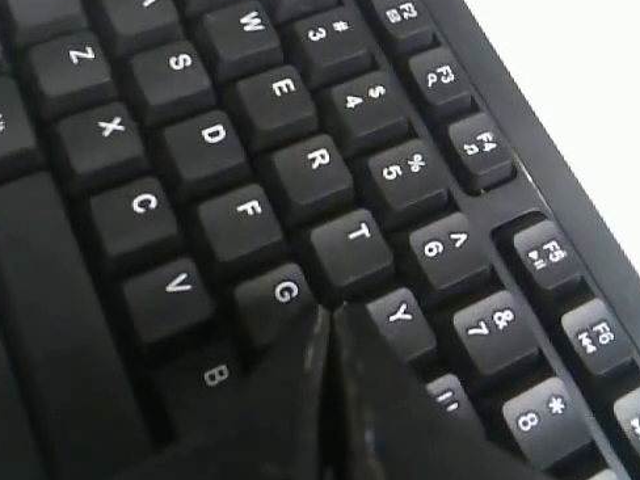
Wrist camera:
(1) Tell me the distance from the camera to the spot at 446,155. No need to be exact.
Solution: approx. 6 in
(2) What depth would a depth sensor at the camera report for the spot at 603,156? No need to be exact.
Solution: approx. 7 in
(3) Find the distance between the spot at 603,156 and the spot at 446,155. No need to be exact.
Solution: approx. 2 in
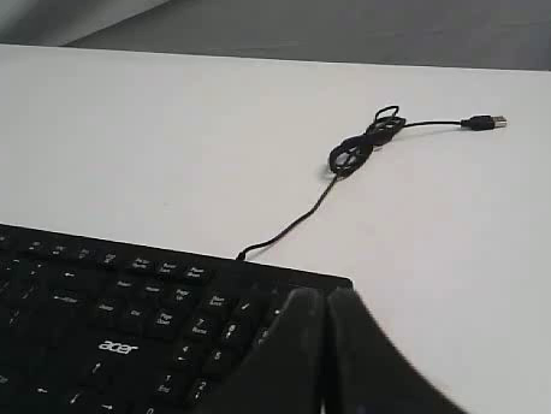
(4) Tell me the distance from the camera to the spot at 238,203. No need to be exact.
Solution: approx. 18 in
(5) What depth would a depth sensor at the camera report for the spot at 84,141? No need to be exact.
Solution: approx. 22 in
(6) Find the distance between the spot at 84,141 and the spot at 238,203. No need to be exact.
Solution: approx. 8 in
